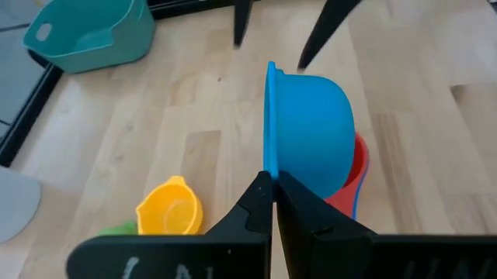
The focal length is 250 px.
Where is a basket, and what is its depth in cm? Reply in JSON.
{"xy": [99, 37], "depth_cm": 52.5}
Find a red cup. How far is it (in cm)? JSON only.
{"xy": [342, 200], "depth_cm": 20.5}
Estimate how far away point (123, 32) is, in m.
0.404
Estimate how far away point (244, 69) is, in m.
0.388
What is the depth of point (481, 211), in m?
0.227
